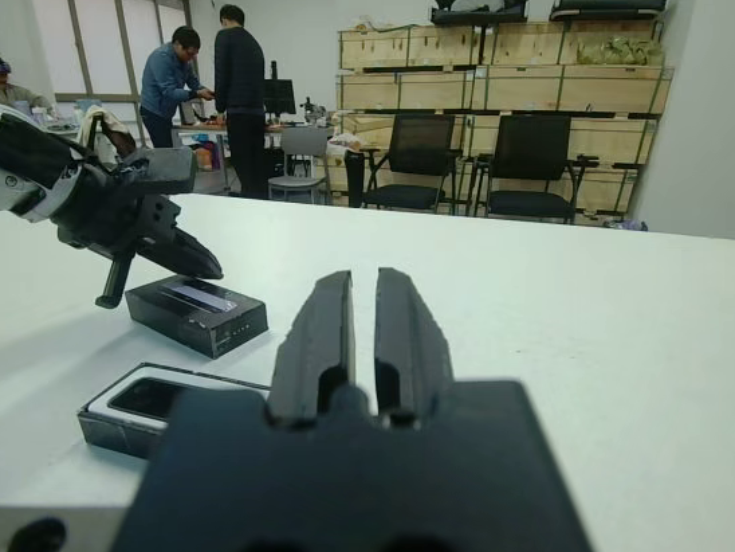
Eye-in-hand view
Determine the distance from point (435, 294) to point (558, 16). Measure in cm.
It's about 264.5 cm.
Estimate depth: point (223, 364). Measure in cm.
I'd say 29.5 cm.
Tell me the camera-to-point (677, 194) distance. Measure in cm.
Depth: 208.0 cm.
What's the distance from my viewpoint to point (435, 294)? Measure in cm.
41.0 cm.
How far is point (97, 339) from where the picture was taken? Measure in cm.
It's 32.1 cm away.
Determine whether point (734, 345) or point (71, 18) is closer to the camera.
That would be point (734, 345).
